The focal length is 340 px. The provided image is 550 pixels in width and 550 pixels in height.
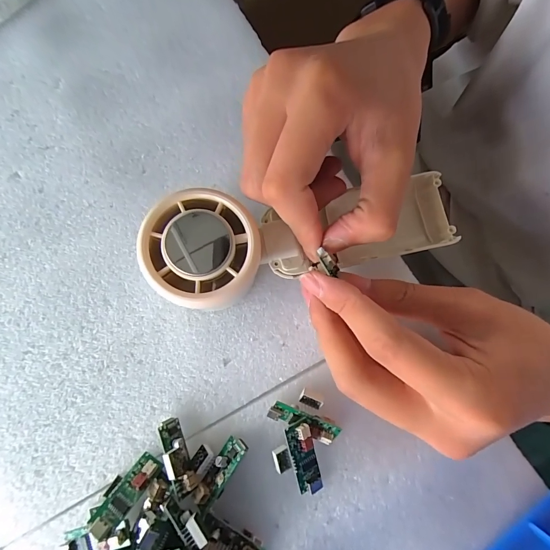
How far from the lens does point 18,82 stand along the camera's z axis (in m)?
0.234

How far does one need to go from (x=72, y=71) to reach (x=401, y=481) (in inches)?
13.19

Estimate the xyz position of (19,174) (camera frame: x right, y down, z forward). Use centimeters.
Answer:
(-16.7, -6.6, 21.9)

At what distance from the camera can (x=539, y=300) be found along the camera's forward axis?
0.288m

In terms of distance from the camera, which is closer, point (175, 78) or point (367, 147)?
point (367, 147)

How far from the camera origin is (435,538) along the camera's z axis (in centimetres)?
18.1

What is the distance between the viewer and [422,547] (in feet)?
0.589

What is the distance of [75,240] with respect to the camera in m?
0.208

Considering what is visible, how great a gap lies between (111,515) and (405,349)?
161 millimetres

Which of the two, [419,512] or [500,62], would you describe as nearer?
[419,512]

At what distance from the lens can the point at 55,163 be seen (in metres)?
0.219

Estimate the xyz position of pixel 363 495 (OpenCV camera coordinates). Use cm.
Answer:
(4.8, 12.0, 18.2)

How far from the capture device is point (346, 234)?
0.157 m

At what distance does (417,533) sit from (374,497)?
0.097 feet

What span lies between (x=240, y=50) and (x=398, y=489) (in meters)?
0.291

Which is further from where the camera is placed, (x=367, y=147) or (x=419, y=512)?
(x=419, y=512)

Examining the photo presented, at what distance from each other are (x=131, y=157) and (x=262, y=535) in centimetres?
23.4

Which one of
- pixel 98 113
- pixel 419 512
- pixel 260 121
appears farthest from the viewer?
pixel 98 113

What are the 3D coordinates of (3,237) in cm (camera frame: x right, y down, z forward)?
(-17.0, -2.4, 21.0)

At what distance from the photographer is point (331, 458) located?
0.186m

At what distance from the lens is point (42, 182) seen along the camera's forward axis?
21.7 centimetres

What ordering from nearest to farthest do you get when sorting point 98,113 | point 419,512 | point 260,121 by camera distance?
1. point 260,121
2. point 419,512
3. point 98,113

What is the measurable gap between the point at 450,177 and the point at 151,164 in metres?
0.276
